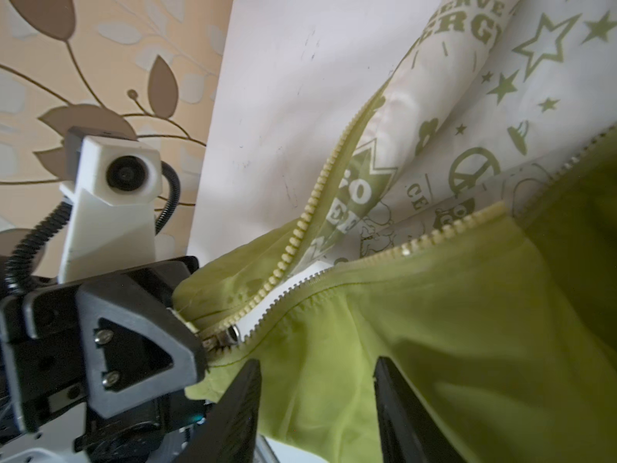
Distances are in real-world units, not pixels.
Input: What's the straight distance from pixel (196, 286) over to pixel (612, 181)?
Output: about 8.2 in
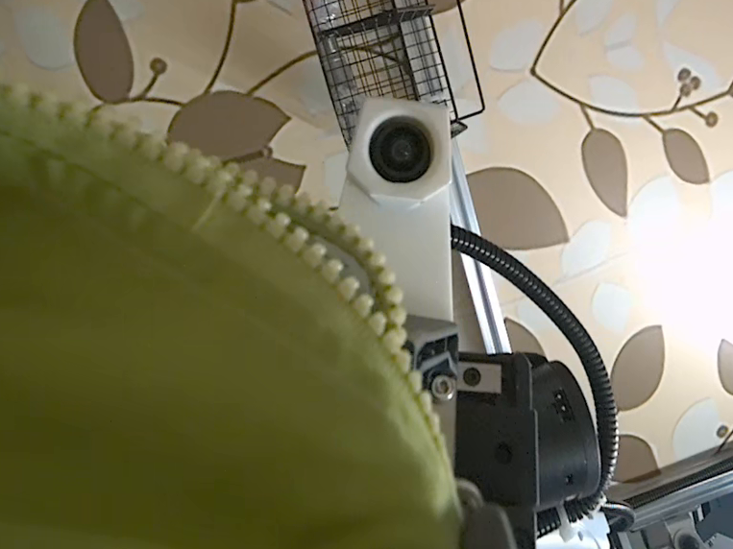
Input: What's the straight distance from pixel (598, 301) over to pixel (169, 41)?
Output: about 22.9 in
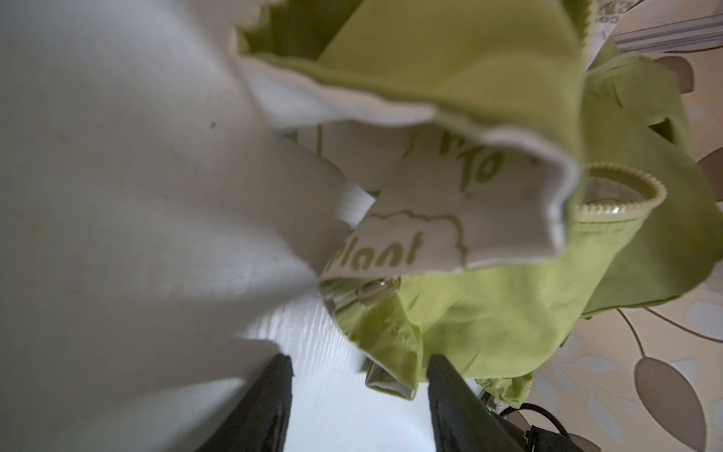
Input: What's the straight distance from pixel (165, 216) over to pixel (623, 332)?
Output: about 32.5 in
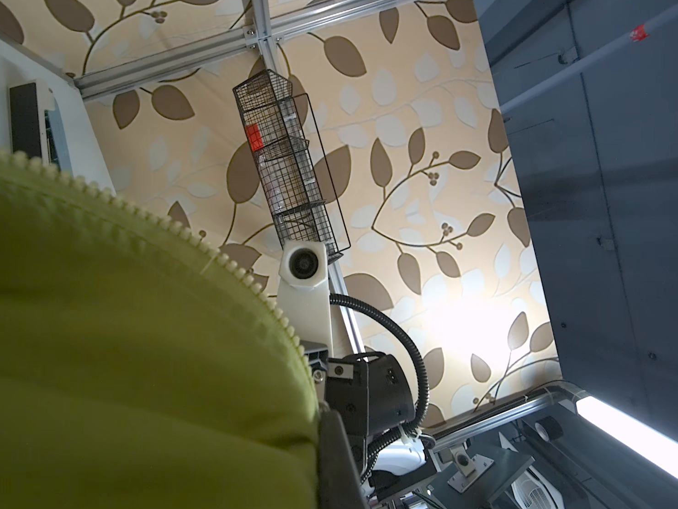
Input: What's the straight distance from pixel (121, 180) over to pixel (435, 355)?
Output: about 34.8 in
